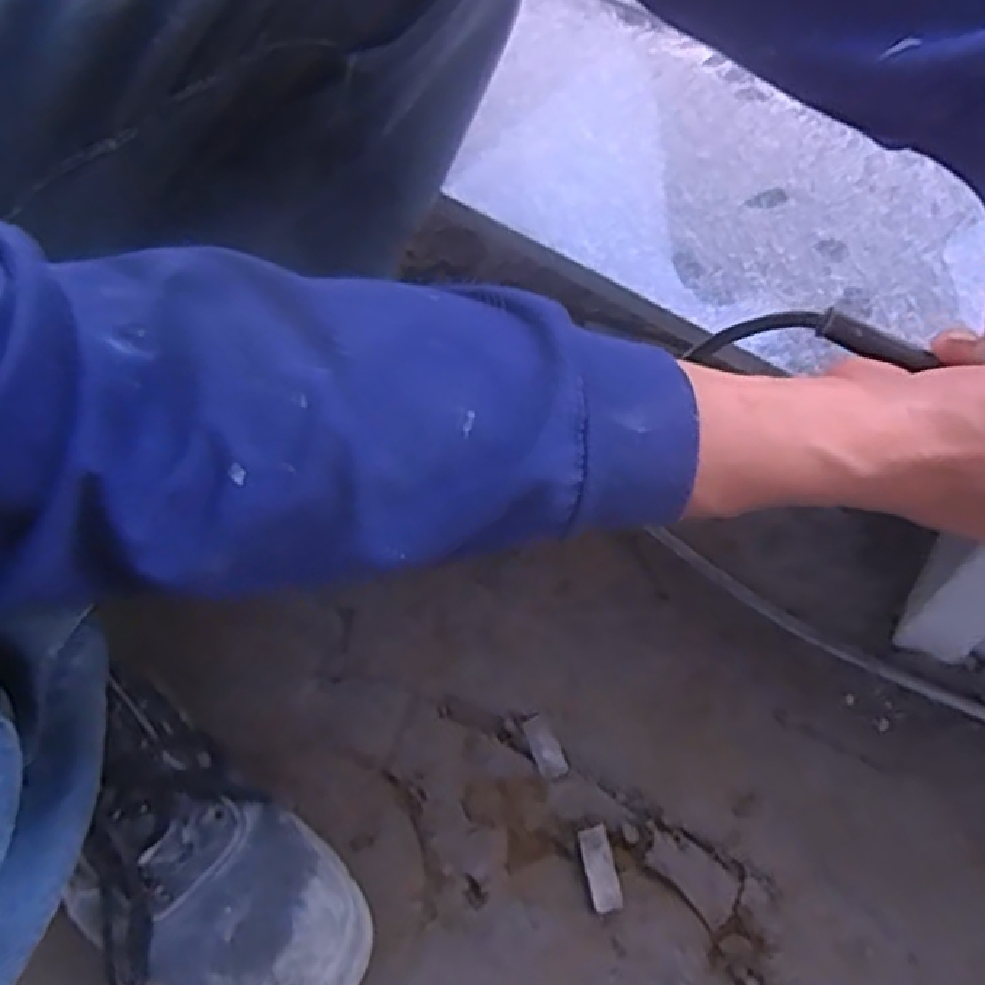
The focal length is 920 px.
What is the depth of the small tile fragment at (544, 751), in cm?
57.3
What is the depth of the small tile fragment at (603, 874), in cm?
53.4
